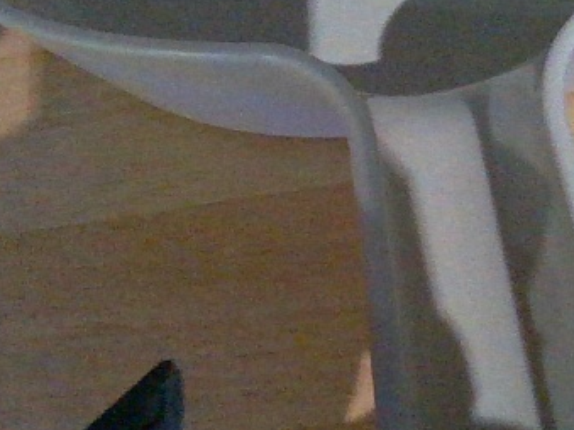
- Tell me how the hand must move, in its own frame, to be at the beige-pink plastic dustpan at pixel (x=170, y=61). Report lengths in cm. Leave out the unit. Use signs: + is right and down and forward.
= (-3.1, -4.3, 2.6)
